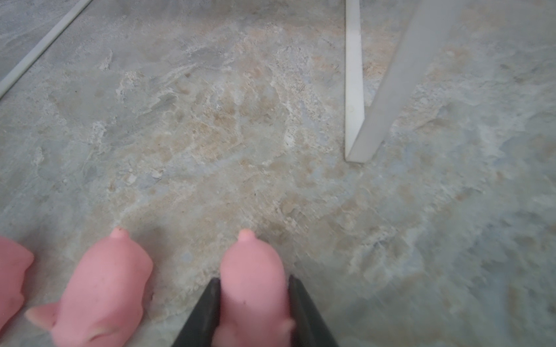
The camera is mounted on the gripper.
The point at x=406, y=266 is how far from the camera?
~0.115 m
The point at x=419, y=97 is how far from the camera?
~0.161 m
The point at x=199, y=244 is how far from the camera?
~0.115 m
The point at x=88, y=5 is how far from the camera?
~0.217 m
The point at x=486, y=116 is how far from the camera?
~0.155 m
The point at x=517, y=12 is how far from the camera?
~0.202 m
